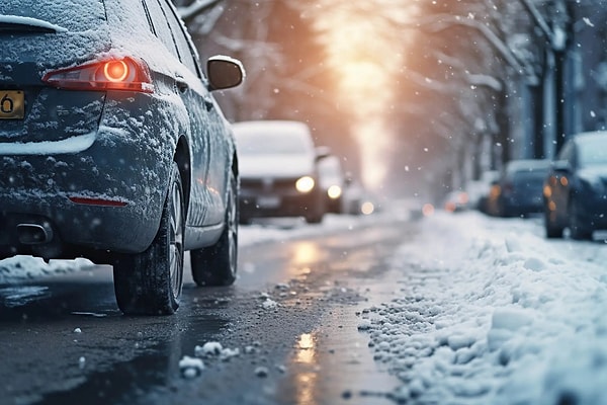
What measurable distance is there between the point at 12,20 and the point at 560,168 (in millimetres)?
11775

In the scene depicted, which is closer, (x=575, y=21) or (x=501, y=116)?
(x=575, y=21)

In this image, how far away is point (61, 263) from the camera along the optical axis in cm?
1019

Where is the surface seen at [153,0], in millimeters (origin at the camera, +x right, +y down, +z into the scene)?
(-881, -1183, 6691)

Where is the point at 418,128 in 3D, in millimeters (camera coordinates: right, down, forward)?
(7142, -4625, 71000)

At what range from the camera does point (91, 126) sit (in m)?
5.34

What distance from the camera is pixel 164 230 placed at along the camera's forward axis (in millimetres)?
5863

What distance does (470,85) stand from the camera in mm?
43031

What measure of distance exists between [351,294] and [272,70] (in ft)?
106

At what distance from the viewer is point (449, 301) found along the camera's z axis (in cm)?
691

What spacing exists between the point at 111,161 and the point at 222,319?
123cm

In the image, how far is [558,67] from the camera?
27.8 m

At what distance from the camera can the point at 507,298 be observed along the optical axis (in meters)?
5.91

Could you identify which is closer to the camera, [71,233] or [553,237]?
[71,233]

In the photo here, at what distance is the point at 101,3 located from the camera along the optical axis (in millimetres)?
5707

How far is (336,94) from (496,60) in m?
10.4

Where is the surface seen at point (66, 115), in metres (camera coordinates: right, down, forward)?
(-1.11, -0.40, 5.33)

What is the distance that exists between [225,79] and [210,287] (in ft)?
5.37

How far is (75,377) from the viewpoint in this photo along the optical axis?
168 inches

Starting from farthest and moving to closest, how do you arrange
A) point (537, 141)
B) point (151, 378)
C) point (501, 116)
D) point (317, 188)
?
point (501, 116) > point (537, 141) > point (317, 188) > point (151, 378)

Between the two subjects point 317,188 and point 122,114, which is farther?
point 317,188

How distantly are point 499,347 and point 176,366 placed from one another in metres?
1.27

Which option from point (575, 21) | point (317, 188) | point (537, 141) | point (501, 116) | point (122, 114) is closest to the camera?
point (122, 114)
